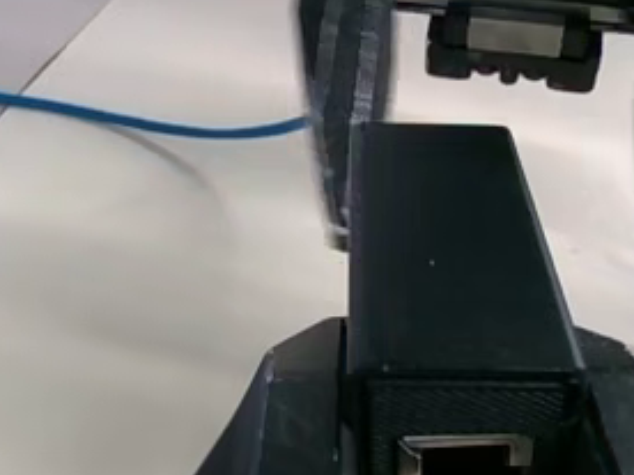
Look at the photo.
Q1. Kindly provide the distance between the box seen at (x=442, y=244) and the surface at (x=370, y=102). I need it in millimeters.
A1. about 58 mm

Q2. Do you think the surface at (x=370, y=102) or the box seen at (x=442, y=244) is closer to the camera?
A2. the box seen at (x=442, y=244)

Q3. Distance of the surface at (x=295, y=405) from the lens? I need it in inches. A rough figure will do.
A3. about 3 in

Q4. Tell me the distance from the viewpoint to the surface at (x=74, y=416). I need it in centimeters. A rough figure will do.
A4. about 28 cm

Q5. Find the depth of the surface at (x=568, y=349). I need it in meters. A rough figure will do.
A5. about 0.07 m

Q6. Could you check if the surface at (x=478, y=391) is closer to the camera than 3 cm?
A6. no

